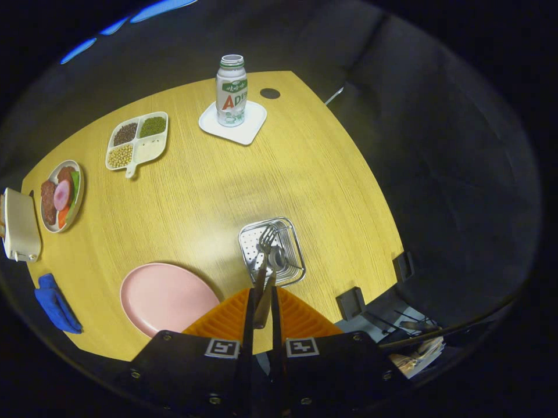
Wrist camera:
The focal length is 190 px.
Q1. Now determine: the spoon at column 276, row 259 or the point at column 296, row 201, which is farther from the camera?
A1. the point at column 296, row 201

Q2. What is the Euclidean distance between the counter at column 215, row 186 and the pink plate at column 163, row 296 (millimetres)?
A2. 260 millimetres

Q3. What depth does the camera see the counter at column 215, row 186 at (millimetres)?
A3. 351 millimetres

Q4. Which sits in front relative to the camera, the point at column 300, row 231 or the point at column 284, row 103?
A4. the point at column 300, row 231

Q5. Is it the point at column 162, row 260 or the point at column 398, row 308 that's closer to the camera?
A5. the point at column 162, row 260

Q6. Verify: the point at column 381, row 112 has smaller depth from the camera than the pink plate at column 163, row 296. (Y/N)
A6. N

